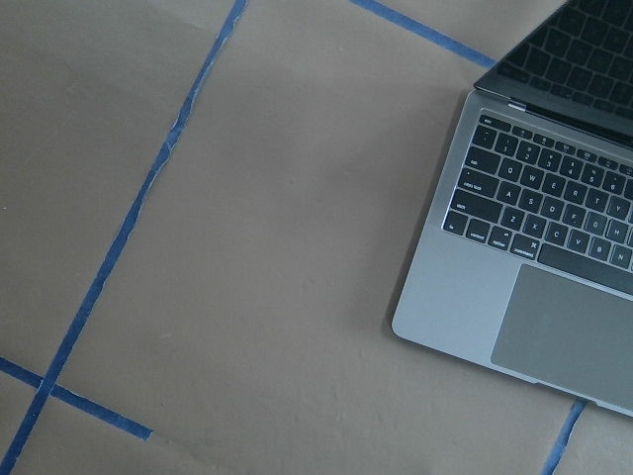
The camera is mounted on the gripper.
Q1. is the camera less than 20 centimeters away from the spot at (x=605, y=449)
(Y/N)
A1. N.

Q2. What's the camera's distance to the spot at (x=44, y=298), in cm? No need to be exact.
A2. Close to 37 centimeters.

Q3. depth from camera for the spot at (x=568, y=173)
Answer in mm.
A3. Depth: 380 millimeters.

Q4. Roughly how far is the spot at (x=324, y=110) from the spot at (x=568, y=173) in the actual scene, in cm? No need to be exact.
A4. They're about 21 centimeters apart.

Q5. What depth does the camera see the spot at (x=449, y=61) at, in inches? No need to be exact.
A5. Estimated at 15 inches.

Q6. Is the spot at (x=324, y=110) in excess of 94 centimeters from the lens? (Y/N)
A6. N.

